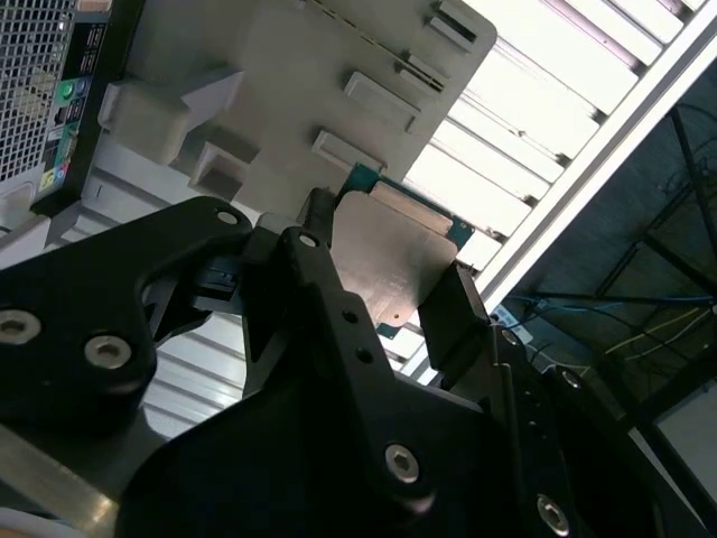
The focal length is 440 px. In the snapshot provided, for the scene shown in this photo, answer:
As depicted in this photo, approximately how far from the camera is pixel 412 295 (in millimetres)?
150

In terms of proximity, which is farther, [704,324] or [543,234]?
[704,324]

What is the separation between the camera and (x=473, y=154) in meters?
0.351

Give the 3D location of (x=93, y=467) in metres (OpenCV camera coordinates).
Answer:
(-0.032, 0.025, 0.054)

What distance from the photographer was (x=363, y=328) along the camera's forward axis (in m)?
0.085

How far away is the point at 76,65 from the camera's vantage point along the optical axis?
0.281 metres

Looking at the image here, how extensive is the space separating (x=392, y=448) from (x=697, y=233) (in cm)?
155.0

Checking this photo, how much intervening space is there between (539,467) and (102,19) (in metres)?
0.344

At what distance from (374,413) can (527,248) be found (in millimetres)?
358

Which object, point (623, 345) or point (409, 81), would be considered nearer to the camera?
point (409, 81)

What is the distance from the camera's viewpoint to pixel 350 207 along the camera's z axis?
133 mm

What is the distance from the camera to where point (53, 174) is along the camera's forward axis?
32.0cm

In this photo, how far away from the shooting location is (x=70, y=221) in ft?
1.148

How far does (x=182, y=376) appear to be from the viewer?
18.28 inches

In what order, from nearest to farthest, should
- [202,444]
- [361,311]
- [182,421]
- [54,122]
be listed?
[202,444] < [361,311] < [54,122] < [182,421]

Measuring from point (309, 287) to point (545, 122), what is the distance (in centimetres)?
31.5

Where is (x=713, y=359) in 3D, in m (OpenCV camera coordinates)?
(1.016, 0.264, 1.251)

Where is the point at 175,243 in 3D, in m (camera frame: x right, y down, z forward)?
(-0.036, -0.005, 0.088)

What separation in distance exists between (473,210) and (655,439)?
1212 mm

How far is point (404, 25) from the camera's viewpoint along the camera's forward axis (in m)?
0.301

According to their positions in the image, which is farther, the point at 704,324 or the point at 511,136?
the point at 704,324

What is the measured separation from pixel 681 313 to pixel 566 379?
1.627 meters

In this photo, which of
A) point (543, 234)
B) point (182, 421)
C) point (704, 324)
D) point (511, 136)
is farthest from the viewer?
point (704, 324)
